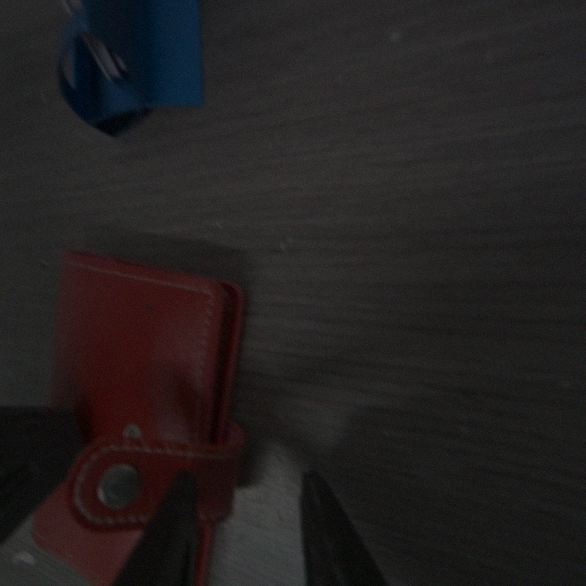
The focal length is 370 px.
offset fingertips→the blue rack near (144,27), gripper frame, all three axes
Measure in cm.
3.5 centimeters left, then 10.1 centimeters up, then 8.8 centimeters forward.
